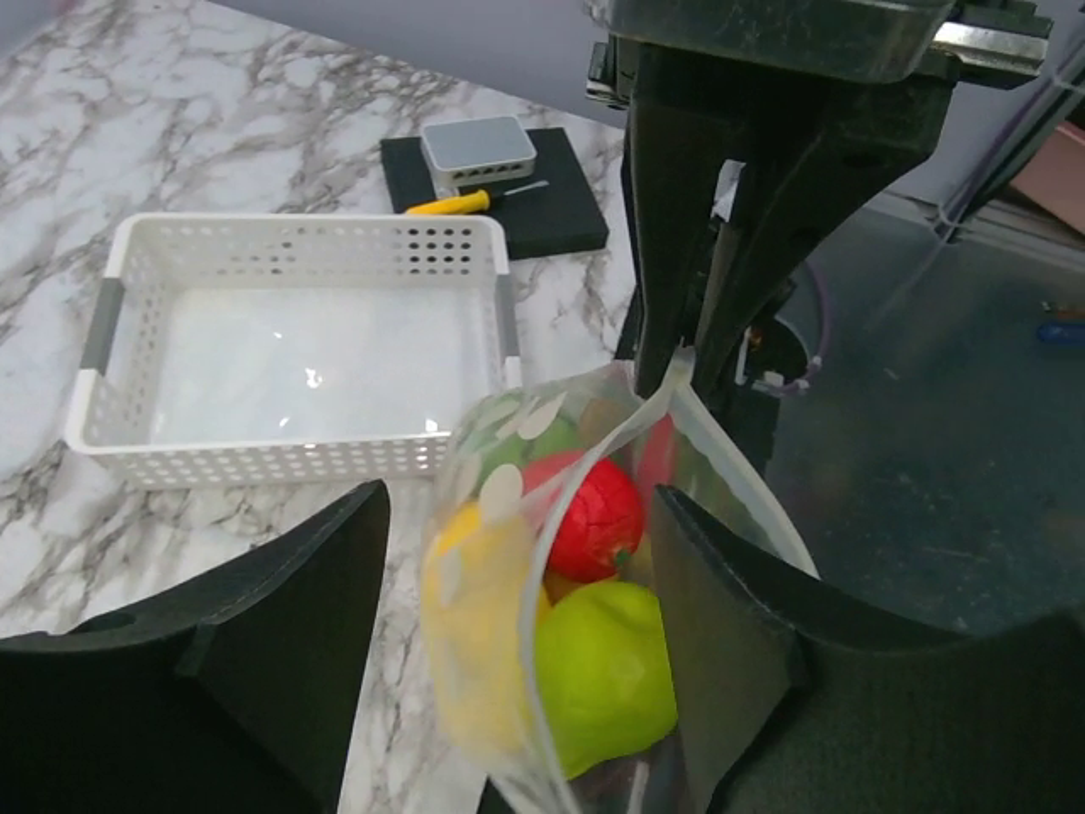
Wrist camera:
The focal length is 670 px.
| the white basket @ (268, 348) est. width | 29.8 centimeters. |
